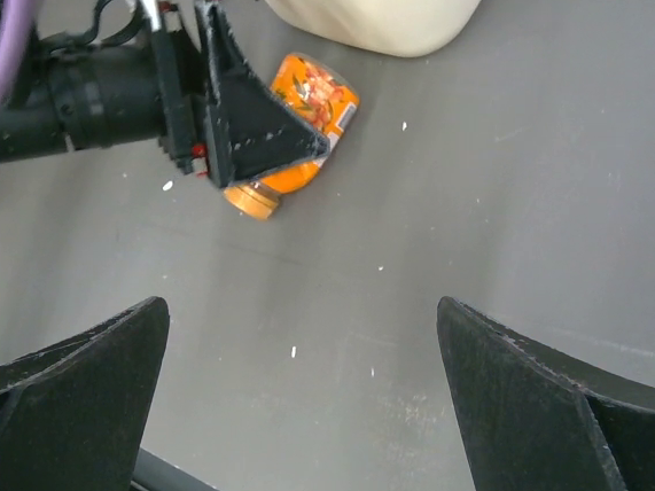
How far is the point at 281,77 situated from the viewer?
12.10 inches

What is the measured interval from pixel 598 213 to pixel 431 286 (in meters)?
0.11

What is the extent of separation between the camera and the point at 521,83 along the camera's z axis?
0.31 m

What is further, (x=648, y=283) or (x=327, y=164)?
(x=327, y=164)

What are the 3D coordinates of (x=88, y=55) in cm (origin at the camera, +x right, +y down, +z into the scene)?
(-12.7, -10.1, 23.4)

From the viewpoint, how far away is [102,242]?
17.02 inches

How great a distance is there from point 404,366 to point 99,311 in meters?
0.29

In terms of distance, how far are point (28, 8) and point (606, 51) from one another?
1.072 ft

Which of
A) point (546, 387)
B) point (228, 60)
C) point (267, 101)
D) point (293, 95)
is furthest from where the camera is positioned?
point (293, 95)

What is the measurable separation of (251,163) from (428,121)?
0.452ft

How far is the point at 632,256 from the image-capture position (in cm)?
26.5

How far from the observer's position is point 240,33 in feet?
1.35

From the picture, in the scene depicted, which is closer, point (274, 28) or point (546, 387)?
point (546, 387)

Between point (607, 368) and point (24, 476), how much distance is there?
11.17 inches

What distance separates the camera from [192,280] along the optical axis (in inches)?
15.05

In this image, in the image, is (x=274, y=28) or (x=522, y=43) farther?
(x=274, y=28)

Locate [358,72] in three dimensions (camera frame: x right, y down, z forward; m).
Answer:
(0.024, -0.137, 0.356)

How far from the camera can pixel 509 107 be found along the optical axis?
1.007 ft

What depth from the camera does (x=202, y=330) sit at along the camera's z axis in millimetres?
369

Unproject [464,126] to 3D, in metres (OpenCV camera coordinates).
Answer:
(0.095, -0.083, 0.316)

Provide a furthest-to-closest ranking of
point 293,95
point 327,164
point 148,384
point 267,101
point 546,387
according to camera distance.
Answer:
1. point 327,164
2. point 293,95
3. point 267,101
4. point 148,384
5. point 546,387

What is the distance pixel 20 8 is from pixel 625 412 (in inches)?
9.79

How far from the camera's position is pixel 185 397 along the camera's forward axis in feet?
1.19
